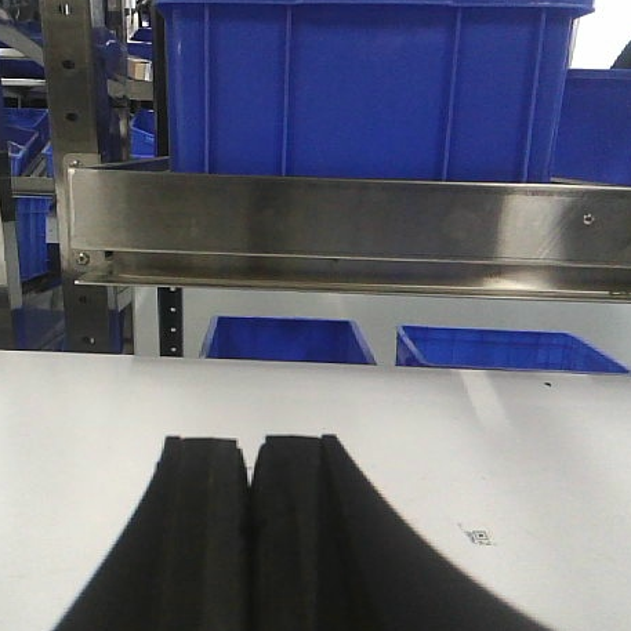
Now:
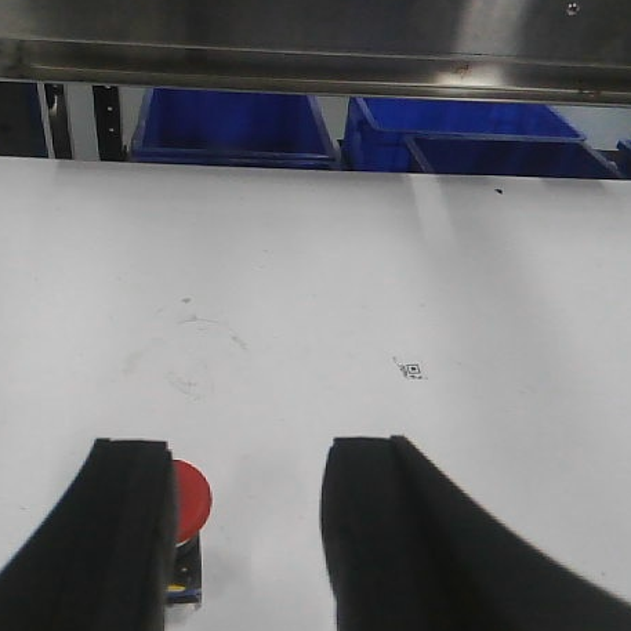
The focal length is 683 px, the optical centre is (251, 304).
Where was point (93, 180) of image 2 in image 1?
[164, 370]
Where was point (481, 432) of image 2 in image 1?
[560, 598]
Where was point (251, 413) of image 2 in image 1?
hidden
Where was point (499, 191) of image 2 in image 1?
[548, 384]
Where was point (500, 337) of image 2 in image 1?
[568, 509]
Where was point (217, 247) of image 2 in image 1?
[277, 425]
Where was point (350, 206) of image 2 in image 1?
[403, 394]
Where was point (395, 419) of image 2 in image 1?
hidden
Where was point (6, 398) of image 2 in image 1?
[72, 548]
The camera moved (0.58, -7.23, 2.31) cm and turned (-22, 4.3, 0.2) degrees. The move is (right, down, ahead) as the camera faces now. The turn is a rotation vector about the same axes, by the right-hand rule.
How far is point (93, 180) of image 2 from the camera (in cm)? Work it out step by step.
Match in image 1: (164, 370)
Lens distortion: small
With the camera's turn undone = (164, 370) rotated by (22, -4.3, -0.2) degrees = (106, 101)
Disparity in y = 101 - 180 = -79 px
Pixels from centre = 101 - 304 = -203 px
Depth = (focal length × move down - pixels from centre × move ahead) / disparity = (683 × (-7.23) - (-203) × 2.31) / (-79) = (-4938.09 - (-468.93)) / (-79) = -4469.16 / (-79) = 56.6 cm
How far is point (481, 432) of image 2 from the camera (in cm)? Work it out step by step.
Match in image 1: (560, 598)
Lens distortion: small
With the camera's turn undone = (560, 598) rotated by (22, -4.3, -0.2) degrees = (479, 314)
Disparity in y = 314 - 432 = -118 px
Pixels from centre = 314 - 304 = 10 px
Depth = (focal length × move down - pixels from centre × move ahead) / disparity = (683 × (-7.23) - 10 × 2.31) / (-118) = (-4938.09 - 23.1) / (-118) = -4961.19 / (-118) = 42.0 cm
